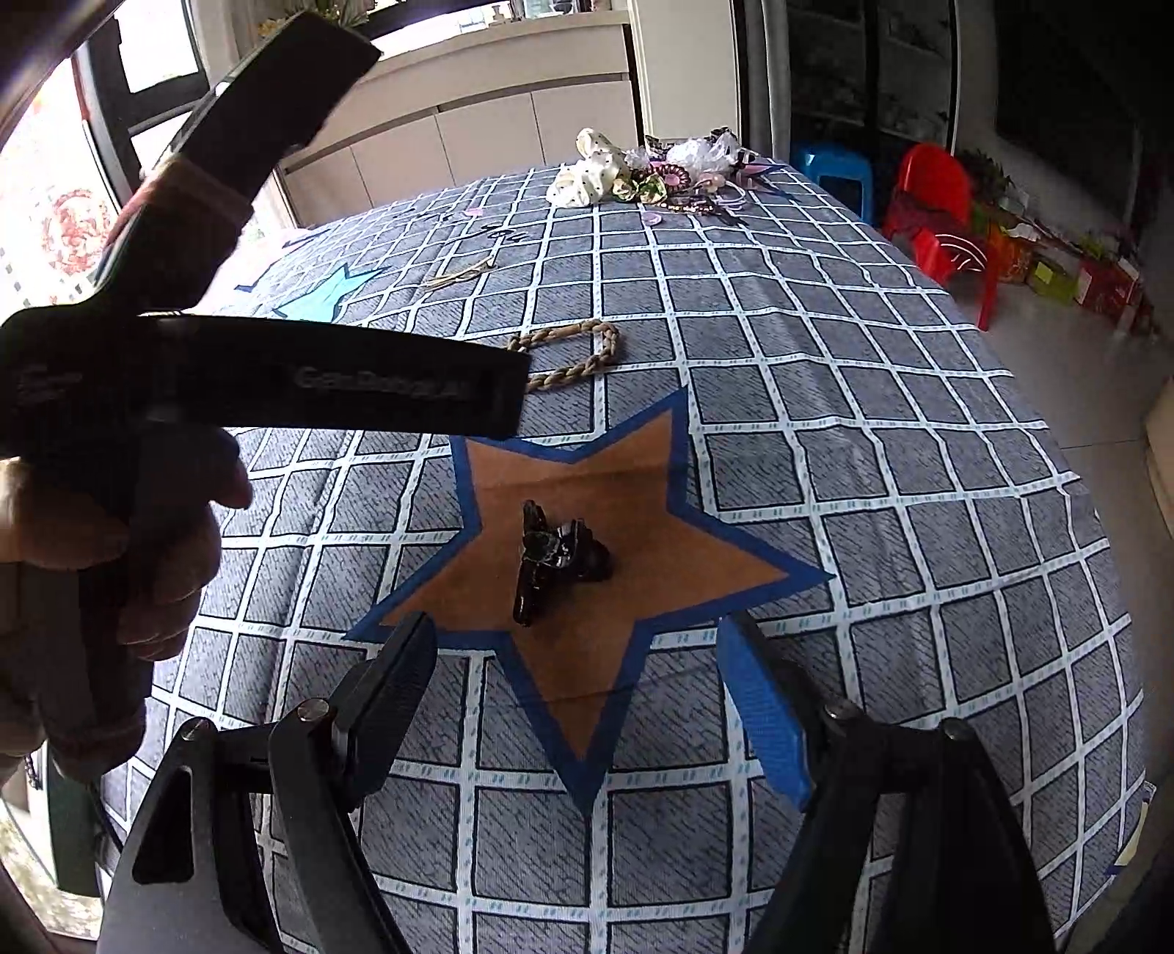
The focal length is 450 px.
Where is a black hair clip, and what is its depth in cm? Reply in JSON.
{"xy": [555, 562], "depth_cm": 14.1}
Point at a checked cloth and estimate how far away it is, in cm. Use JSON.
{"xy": [881, 441], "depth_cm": 15.9}
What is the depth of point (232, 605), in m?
0.157
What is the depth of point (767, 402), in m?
0.180
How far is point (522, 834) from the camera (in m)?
0.102
